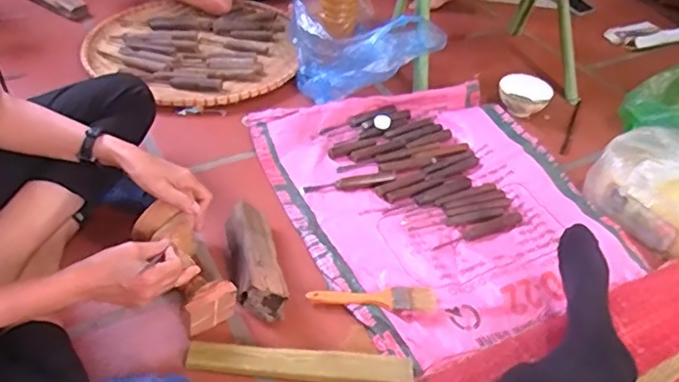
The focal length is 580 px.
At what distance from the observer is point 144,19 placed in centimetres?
140.5

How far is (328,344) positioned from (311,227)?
20.8 cm

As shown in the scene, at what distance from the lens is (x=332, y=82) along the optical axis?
1.150 m

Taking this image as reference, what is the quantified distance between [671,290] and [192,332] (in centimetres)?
68.3

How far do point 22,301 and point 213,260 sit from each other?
29.3 centimetres

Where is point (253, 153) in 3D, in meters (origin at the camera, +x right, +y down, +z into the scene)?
(-0.158, -0.069, 1.069)

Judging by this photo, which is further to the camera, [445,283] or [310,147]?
[310,147]

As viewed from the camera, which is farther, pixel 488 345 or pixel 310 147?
pixel 310 147

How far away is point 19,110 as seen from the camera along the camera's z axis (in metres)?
0.807

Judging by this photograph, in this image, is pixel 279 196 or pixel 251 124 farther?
pixel 251 124

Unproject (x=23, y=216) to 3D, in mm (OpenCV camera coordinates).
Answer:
(-427, 34, 783)

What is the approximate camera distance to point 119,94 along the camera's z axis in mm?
889

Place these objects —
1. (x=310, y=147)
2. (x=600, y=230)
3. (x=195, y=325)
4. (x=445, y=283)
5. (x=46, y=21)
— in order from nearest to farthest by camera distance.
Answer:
1. (x=195, y=325)
2. (x=445, y=283)
3. (x=600, y=230)
4. (x=310, y=147)
5. (x=46, y=21)

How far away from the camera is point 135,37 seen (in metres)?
1.327

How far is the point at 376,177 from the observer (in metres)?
1.025

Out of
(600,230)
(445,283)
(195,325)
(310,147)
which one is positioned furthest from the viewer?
(310,147)

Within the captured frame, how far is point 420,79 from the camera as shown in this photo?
1205 mm

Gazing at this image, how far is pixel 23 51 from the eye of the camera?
4.024 ft

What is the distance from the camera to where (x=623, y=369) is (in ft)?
2.387

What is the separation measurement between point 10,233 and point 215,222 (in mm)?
278

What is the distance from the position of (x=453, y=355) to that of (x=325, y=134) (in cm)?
50.2

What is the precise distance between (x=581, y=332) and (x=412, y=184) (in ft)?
1.318

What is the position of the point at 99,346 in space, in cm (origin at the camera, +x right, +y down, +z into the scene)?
(-31.0, 20.1, 75.0)
